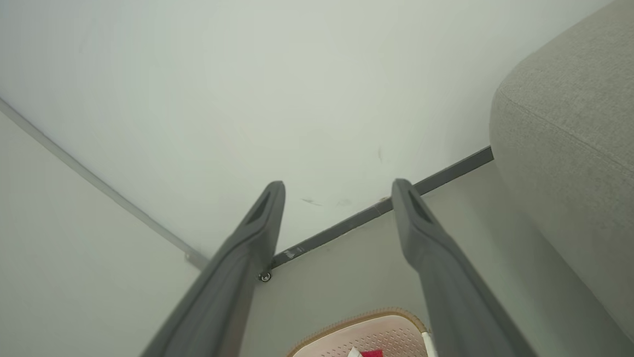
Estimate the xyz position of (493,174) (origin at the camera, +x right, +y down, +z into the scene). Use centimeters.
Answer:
(49.3, -1.1, 73.6)

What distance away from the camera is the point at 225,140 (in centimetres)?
80.0

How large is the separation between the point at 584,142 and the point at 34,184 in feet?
3.857

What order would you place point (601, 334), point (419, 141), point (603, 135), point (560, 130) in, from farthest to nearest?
point (419, 141) → point (601, 334) → point (560, 130) → point (603, 135)

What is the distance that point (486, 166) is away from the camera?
771 mm

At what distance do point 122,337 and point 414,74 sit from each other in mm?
1027

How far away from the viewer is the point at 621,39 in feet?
0.882

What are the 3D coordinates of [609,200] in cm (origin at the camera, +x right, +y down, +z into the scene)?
(26.4, 1.9, 22.5)

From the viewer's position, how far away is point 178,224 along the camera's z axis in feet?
3.241

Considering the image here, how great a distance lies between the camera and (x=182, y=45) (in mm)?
673

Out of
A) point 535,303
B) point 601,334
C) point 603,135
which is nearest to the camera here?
point 603,135

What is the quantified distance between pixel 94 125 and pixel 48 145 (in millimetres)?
194

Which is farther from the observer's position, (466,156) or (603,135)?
(466,156)

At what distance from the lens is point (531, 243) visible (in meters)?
0.542

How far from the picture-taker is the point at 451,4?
584 mm

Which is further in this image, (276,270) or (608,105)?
(276,270)

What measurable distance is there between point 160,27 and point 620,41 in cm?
81.0

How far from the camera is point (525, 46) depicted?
0.612m

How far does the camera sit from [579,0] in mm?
555

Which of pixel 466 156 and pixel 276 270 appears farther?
pixel 276 270

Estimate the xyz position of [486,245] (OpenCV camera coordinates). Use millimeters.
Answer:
(397, 155, 603)

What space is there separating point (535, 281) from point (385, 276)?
336 mm

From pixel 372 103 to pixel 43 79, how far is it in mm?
890
